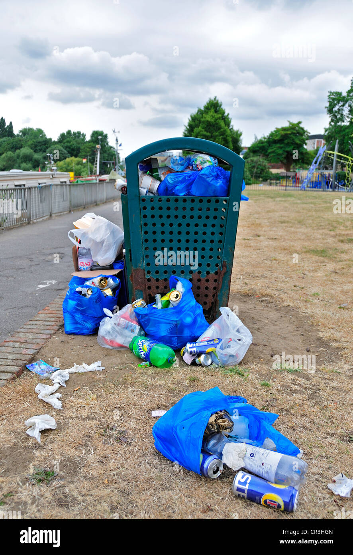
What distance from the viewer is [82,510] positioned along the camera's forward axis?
6.02ft

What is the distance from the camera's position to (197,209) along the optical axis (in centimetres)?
352

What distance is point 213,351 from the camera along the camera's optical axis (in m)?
3.28

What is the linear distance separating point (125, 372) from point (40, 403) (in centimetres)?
67

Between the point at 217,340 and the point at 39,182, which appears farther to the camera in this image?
the point at 39,182

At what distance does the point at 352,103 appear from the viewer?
52.4 m

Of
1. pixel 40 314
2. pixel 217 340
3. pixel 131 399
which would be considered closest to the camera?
pixel 131 399

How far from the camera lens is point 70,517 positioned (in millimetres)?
1794

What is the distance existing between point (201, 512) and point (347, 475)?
800 millimetres

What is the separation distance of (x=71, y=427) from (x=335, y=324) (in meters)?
2.94

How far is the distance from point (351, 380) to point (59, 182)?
34.2 metres

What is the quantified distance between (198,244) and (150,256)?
1.42 feet

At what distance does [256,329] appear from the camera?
4.13m

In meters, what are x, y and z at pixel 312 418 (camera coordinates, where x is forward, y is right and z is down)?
(2.58, 0.86, 0.89)

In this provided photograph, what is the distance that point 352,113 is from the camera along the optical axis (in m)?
52.4

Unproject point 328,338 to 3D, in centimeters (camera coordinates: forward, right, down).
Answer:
(391, 146, 58)

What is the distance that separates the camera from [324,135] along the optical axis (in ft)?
190

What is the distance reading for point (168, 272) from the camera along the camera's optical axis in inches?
145

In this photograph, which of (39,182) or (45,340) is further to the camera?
(39,182)

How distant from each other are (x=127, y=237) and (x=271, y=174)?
5323cm

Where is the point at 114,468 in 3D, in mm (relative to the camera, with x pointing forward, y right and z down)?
(2105, -317, 980)

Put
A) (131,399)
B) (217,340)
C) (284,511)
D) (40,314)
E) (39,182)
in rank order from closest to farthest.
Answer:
1. (284,511)
2. (131,399)
3. (217,340)
4. (40,314)
5. (39,182)

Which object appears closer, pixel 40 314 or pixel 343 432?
pixel 343 432
